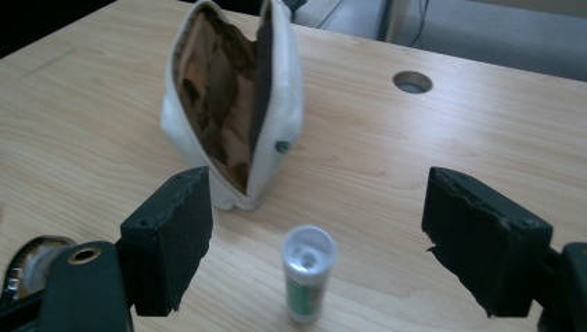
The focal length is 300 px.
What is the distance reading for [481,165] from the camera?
29.4 cm

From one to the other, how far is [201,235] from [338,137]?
0.251 metres

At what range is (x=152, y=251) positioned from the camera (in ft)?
0.214

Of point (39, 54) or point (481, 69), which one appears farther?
point (39, 54)

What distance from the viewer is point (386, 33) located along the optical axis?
1.526m

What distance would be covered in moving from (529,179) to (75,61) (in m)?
0.576

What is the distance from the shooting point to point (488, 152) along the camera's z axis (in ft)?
0.998

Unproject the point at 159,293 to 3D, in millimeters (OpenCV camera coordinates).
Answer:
(-30, 29, 68)

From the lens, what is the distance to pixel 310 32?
0.467 m

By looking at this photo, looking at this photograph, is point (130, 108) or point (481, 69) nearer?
point (130, 108)

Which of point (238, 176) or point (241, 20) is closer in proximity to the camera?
point (238, 176)

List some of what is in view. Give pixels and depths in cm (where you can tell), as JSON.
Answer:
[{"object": "pouch", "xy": [231, 104]}, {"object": "green label", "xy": [301, 296], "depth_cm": 15.8}]

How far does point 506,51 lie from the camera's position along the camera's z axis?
156.1cm

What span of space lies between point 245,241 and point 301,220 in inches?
1.95

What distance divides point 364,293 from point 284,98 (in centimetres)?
15.1

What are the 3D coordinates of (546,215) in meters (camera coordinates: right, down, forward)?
(0.218, 0.043, 0.257)

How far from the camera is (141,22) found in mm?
499

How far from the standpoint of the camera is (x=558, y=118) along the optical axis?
335 mm
